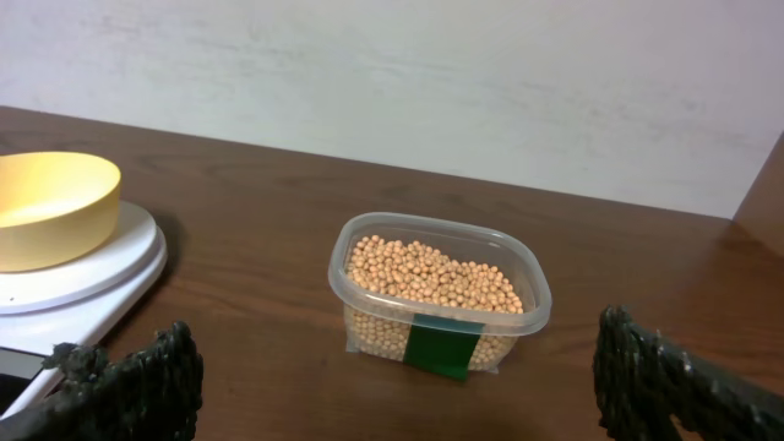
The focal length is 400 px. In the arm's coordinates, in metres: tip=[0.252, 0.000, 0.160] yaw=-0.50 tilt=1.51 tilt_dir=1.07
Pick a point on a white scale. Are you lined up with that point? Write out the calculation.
White scale: at (76, 283)
Going straight down, the gripper lands: below the image
Offset right in the image ≈ -0.205 m
Offset up in the image ≈ 0.152 m
Image right, in the arm's axes = (cos(yaw), sin(yaw)) = (cos(-0.50), sin(-0.50)) = (0.878, -0.479)
Image up, in the arm's axes = (-sin(yaw), cos(yaw)) = (0.479, 0.878)
Move = offset right × image right + offset up × image up = -0.205 × (0.878, -0.479) + 0.152 × (0.479, 0.878) = (-0.107, 0.232) m
Target = tip + move = (0.252, 0.000) + (-0.107, 0.232) = (0.145, 0.232) m
Length of the move = √((-0.107)² + 0.232²) = 0.255 m
Lined up (within 0.02 m)? 0.255 ≥ 0.02, so no
